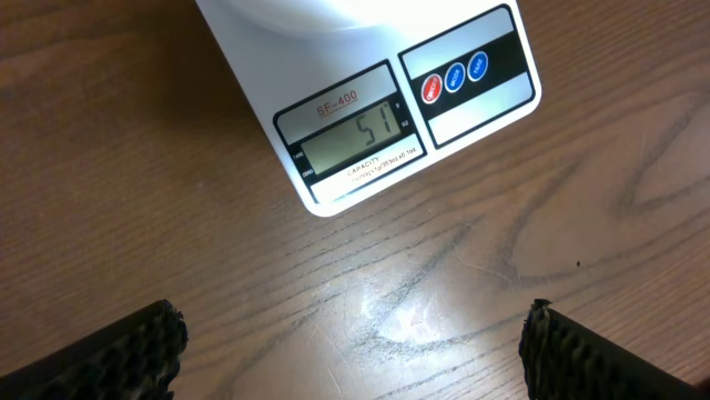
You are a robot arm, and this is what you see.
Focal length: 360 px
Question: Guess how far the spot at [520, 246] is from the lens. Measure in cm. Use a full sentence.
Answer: The camera sees the spot at [520, 246] at a depth of 23.3 cm.

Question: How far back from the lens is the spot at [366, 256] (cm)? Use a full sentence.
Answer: From the lens, the spot at [366, 256] is about 21.9 cm away.

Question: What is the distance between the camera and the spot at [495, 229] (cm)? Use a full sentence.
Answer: The spot at [495, 229] is at a depth of 22.9 cm.

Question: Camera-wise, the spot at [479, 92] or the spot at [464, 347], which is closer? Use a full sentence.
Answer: The nearer to the camera, of the spot at [479, 92] and the spot at [464, 347], is the spot at [479, 92].

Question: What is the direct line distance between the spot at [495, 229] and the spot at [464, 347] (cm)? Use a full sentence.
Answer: As the crow flies, the spot at [495, 229] to the spot at [464, 347] is 8.0 cm.

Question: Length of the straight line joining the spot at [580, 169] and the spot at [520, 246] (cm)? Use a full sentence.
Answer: The spot at [520, 246] lies at a distance from the spot at [580, 169] of about 6.3 cm.

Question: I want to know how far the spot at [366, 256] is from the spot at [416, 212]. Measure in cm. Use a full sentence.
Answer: Taking depth into account, the spot at [366, 256] and the spot at [416, 212] are 4.0 cm apart.

